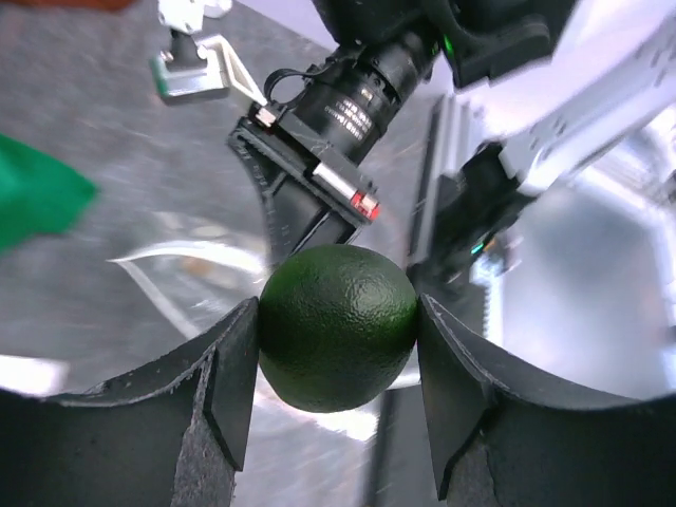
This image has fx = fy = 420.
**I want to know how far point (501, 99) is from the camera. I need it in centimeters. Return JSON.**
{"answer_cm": 75.4}

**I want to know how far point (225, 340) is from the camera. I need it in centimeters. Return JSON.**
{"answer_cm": 10.2}

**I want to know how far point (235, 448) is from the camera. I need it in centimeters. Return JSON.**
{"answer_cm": 10.5}

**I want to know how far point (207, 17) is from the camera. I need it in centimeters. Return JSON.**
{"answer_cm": 61.8}

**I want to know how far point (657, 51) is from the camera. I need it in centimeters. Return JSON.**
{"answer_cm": 36.1}

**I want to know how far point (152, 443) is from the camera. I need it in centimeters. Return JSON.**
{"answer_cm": 6.1}

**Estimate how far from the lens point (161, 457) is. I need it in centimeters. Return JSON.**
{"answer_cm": 6.4}

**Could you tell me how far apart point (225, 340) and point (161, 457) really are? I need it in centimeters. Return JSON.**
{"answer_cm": 3.9}

